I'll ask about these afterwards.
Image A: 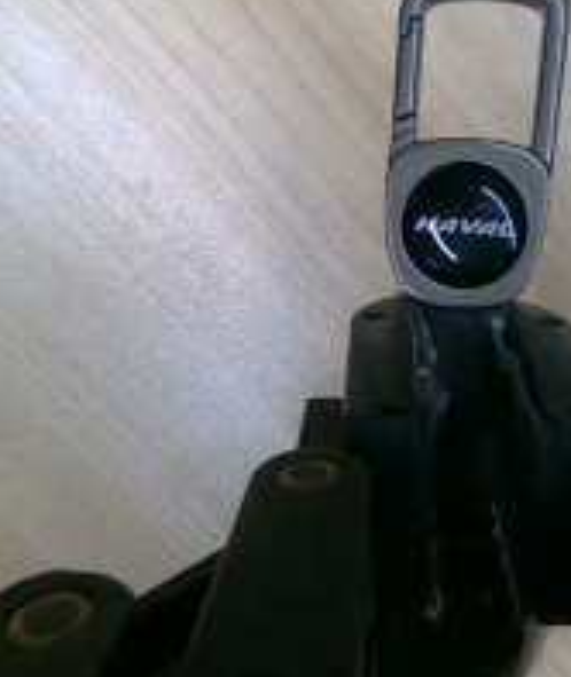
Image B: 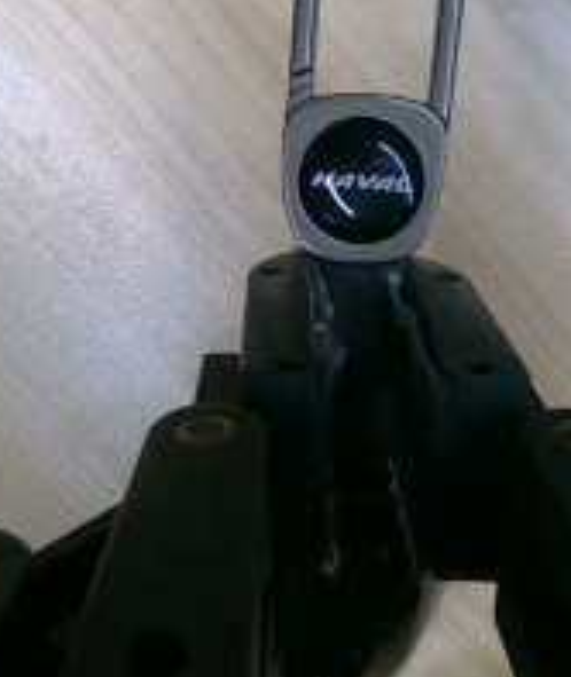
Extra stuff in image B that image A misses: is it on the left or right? right
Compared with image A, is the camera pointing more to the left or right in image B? right
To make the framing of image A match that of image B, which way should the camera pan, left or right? right
